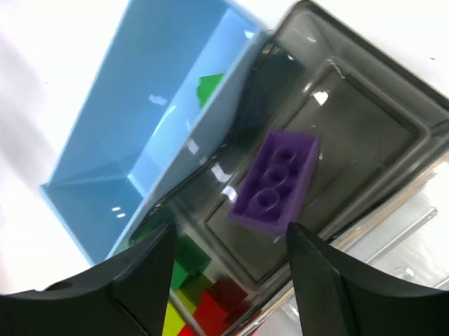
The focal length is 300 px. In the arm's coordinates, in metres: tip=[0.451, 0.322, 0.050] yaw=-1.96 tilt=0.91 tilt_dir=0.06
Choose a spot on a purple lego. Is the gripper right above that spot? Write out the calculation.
Purple lego: at (277, 180)
Spot straight below the gripper: (249, 221)
Offset right in the picture: about 0.012 m
Offset up in the picture: about 0.023 m
Picture right, in the arm's axes = (cos(yaw), sin(yaw)) = (cos(-1.96), sin(-1.96)) = (-0.379, -0.925)
Picture up, in the arm's axes = (-sin(yaw), cos(yaw)) = (0.925, -0.379)
Move = offset right * picture right + offset up * picture up = 0.012 * (-0.379, -0.925) + 0.023 * (0.925, -0.379) = (0.017, -0.020) m
New position = tip + move = (0.451, 0.322) + (0.017, -0.020) = (0.468, 0.302) m
Length of the move = sqrt(0.017^2 + (-0.020)^2) = 0.026 m
Lined up (within 0.02 m)? 0.026 >= 0.02, so no
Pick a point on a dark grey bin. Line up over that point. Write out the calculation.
Dark grey bin: at (368, 136)
Spot straight below the gripper: (249, 221)
Offset right in the picture: about 0.057 m
Offset up in the picture: about 0.048 m
Picture right, in the arm's axes = (cos(yaw), sin(yaw)) = (cos(-1.96), sin(-1.96)) = (-0.379, -0.925)
Picture up, in the arm's axes = (-sin(yaw), cos(yaw)) = (0.925, -0.379)
Move = offset right * picture right + offset up * picture up = 0.057 * (-0.379, -0.925) + 0.048 * (0.925, -0.379) = (0.023, -0.071) m
New position = tip + move = (0.451, 0.322) + (0.023, -0.071) = (0.474, 0.251) m
Length of the move = sqrt(0.023^2 + (-0.071)^2) = 0.075 m
Lined up before the move (within 0.02 m)? 0.075 >= 0.02, so no
